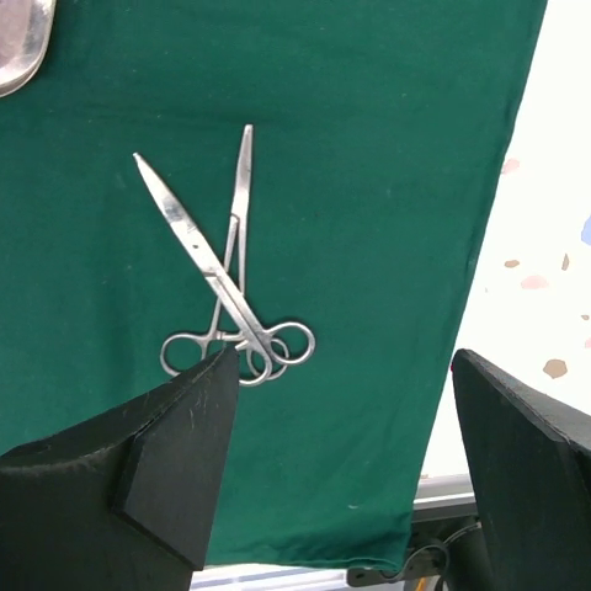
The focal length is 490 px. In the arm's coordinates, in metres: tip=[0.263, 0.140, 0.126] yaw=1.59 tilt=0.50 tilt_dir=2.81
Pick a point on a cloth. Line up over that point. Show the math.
Cloth: pixel (379, 104)
Going straight down, the gripper lands at: (306, 249)
Offset right in the picture ≈ 0.036 m
Offset up in the picture ≈ 0.070 m
Picture right, in the arm's axes = (cos(yaw), sin(yaw)) = (cos(1.59), sin(1.59)) = (-0.019, 1.000)
Picture up, in the arm's axes = (-sin(yaw), cos(yaw)) = (-1.000, -0.019)
Move = offset right · picture right + offset up · picture up = 0.036 · (-0.019, 1.000) + 0.070 · (-1.000, -0.019) = (-0.071, 0.035) m
Target = tip + move = (0.263, 0.140) + (-0.071, 0.035) = (0.192, 0.175) m
Distance to move = √((-0.071)² + 0.035²) = 0.079 m
Lined up before moving (within 0.02 m)? 0.079 ≥ 0.02, so no
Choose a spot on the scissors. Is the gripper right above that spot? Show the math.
Scissors: pixel (261, 344)
Going straight down, the gripper lands at: (306, 249)
Offset right in the picture ≈ -0.027 m
Offset up in the picture ≈ -0.054 m
Picture right, in the arm's axes = (cos(yaw), sin(yaw)) = (cos(1.59), sin(1.59)) = (-0.019, 1.000)
Picture up, in the arm's axes = (-sin(yaw), cos(yaw)) = (-1.000, -0.019)
Move = offset right · picture right + offset up · picture up = -0.027 · (-0.019, 1.000) + (-0.054) · (-1.000, -0.019) = (0.055, -0.026) m
Target = tip + move = (0.263, 0.140) + (0.055, -0.026) = (0.318, 0.114) m
Distance to move = √(0.055² + (-0.026)²) = 0.061 m
Lined up (within 0.02 m)? 0.061 ≥ 0.02, so no
